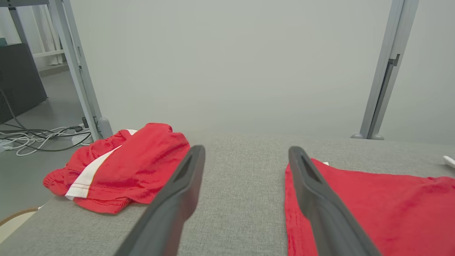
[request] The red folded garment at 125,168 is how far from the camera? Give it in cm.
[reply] 29.8 cm.
